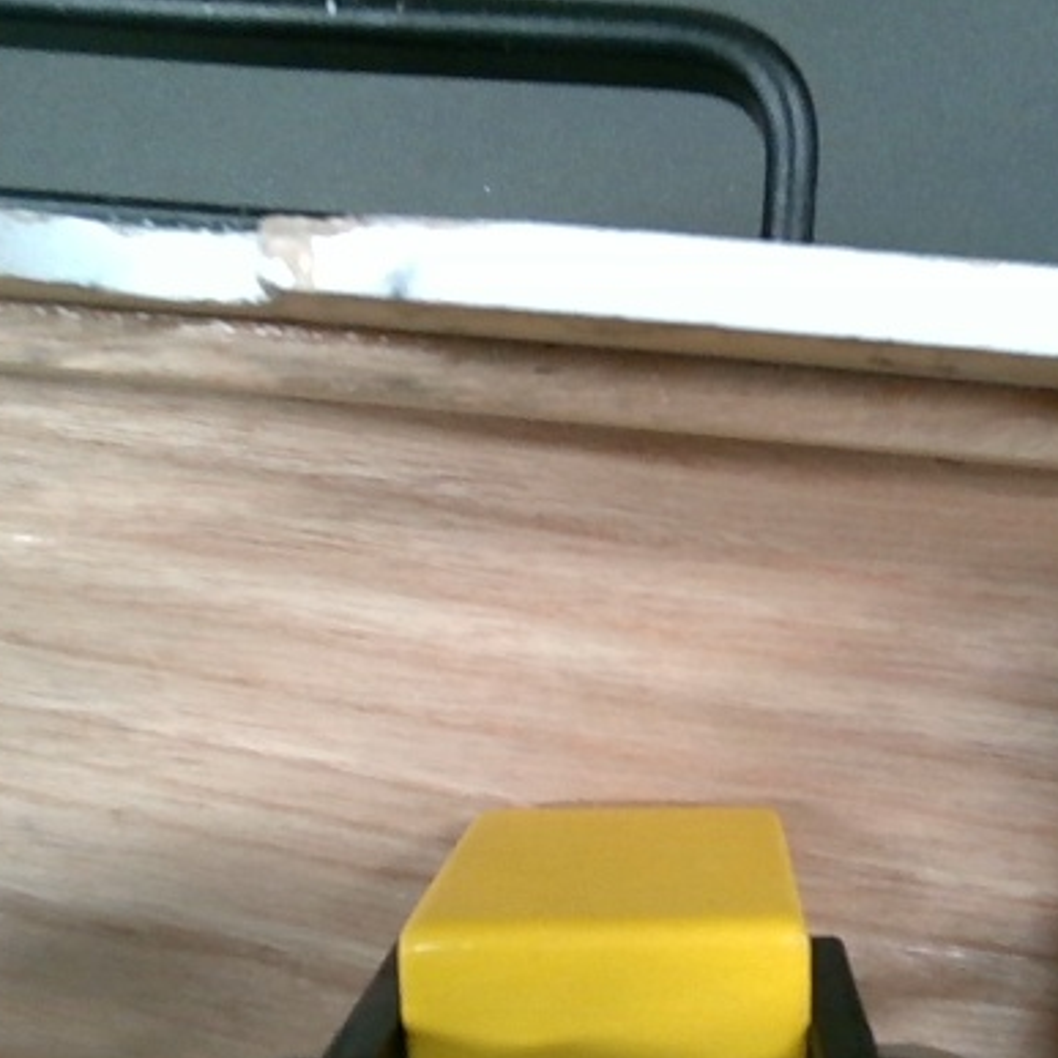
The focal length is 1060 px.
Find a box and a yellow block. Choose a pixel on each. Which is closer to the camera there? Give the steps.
Box: pixel (225, 561), depth ≈ 18.1 cm
Yellow block: pixel (600, 963), depth ≈ 12.1 cm
Compare the depths: 12.1 < 18.1
Closer: yellow block
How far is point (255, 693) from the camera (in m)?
0.185
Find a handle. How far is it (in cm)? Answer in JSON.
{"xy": [643, 47], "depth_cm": 13.5}
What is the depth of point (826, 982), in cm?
14.2
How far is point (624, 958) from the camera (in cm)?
12.1
